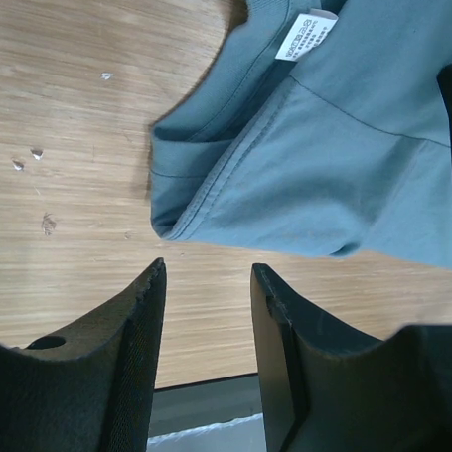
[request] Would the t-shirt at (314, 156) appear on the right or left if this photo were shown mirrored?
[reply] left
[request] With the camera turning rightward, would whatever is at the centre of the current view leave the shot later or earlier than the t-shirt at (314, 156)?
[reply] earlier
